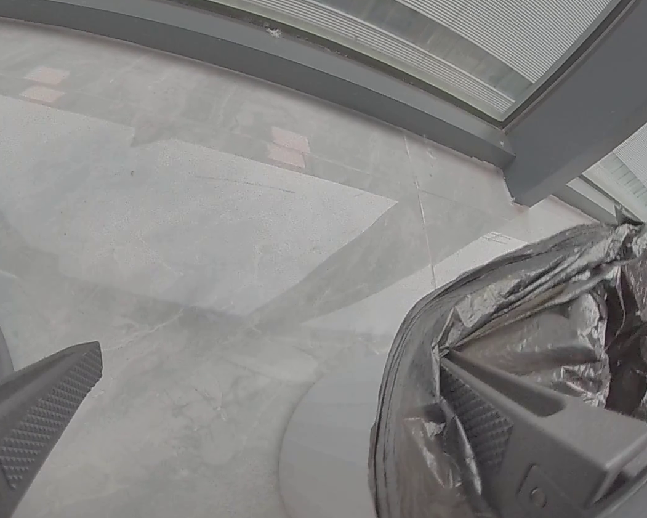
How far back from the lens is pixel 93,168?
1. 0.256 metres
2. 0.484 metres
1
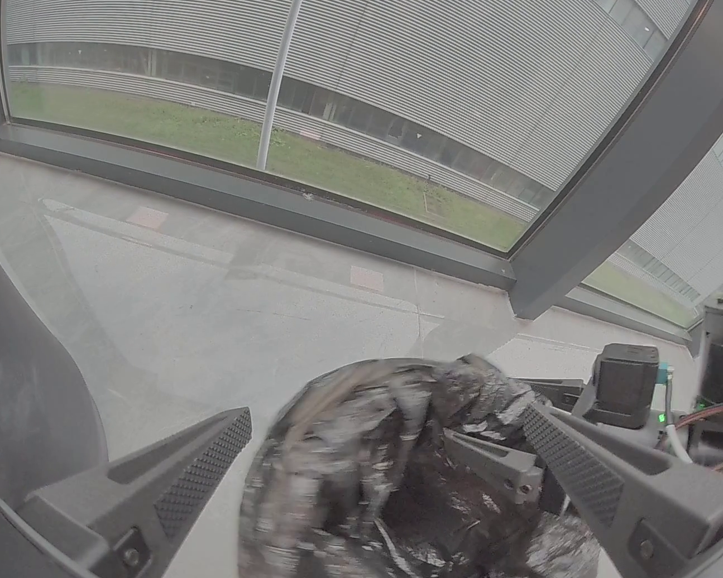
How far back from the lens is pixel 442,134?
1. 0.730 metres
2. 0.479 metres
2
